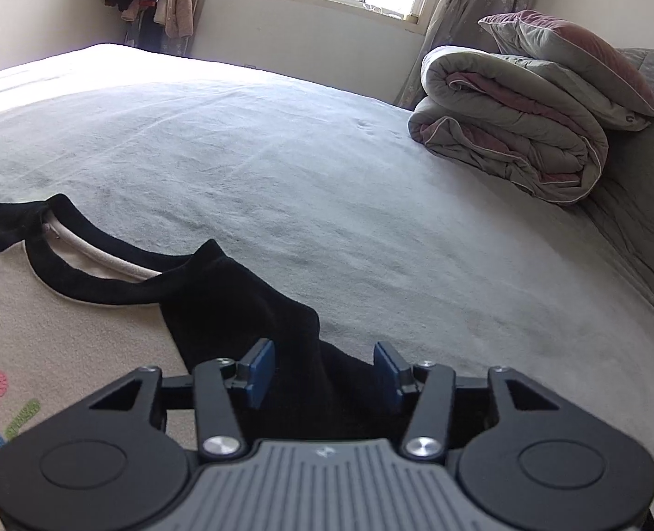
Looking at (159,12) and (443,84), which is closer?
(443,84)

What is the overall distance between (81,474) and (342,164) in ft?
1.517

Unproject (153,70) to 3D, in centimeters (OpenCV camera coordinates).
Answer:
(-51.4, -58.2, 80.6)

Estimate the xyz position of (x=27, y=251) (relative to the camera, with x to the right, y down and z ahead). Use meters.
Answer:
(-0.205, -0.009, 0.168)

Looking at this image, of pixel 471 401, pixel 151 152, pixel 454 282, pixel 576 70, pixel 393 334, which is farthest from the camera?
pixel 576 70

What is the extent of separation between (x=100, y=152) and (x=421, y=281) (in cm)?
37.7

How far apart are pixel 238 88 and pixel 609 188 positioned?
978 mm

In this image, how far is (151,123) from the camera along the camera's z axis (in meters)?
0.430

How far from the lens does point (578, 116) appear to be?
1.917ft

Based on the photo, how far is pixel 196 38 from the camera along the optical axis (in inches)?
75.14

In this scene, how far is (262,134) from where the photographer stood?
489mm

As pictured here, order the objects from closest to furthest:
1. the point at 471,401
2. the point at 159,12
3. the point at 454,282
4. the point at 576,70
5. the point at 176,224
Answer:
the point at 471,401 → the point at 176,224 → the point at 454,282 → the point at 576,70 → the point at 159,12

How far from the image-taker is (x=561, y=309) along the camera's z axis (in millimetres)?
307

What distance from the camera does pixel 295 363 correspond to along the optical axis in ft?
0.540

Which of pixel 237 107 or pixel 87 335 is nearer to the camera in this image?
pixel 87 335

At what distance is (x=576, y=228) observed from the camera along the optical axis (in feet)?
1.850

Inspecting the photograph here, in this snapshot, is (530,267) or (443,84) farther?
(443,84)

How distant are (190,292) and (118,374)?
6.4cm

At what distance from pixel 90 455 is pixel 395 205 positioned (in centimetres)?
38.3

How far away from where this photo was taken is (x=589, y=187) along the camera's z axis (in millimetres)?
615

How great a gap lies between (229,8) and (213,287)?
8.052ft

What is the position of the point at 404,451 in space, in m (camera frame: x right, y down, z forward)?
(0.015, 0.035, 0.056)

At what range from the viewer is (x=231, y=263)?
19.8 cm
